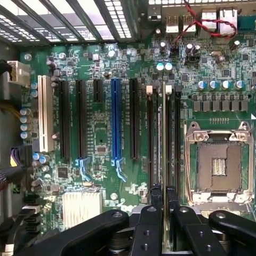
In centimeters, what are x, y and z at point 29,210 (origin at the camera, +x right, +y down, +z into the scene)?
(-11.5, 9.7, 25.2)

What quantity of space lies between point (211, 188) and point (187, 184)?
0.090 feet

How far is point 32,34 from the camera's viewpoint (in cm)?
22.5

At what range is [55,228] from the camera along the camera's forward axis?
25.5 centimetres

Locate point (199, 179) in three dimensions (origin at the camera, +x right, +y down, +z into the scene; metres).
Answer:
(0.081, 0.059, 0.232)

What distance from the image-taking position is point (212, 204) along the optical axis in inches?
8.93

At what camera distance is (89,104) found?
24.9cm

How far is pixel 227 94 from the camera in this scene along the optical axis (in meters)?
0.227

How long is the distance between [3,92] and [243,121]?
0.272 metres

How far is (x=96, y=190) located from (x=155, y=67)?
0.518ft

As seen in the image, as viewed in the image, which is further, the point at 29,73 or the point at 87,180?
the point at 29,73

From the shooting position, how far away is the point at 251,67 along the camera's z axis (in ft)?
0.730

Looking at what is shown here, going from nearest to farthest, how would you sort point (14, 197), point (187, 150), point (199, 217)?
point (199, 217) → point (187, 150) → point (14, 197)

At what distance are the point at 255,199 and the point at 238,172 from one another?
3.8 centimetres

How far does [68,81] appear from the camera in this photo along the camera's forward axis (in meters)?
0.251

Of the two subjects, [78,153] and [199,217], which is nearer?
[199,217]

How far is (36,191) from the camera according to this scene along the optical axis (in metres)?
0.261
